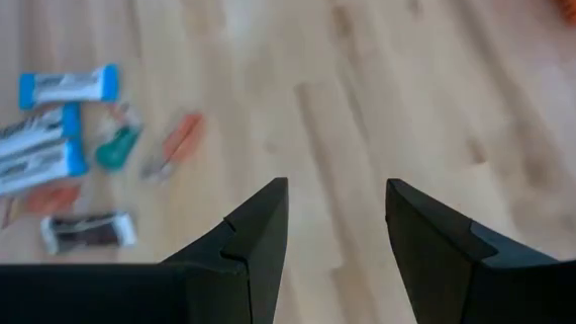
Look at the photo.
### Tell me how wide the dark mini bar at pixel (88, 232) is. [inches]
1.0

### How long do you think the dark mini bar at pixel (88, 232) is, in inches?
3.0

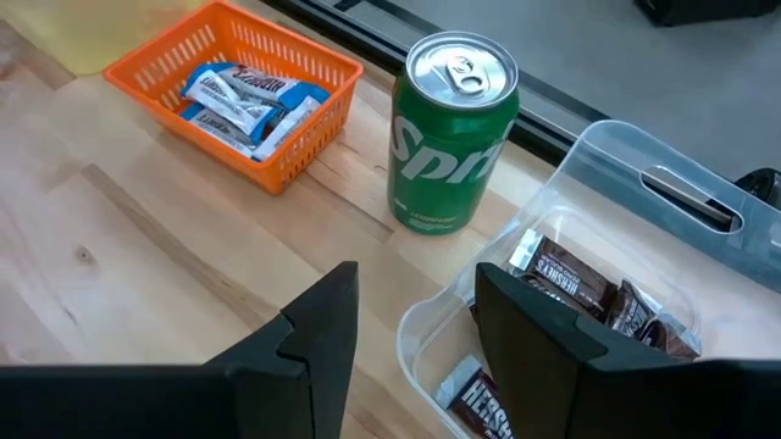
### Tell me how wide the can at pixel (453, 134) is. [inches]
2.4

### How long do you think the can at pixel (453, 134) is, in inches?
4.8

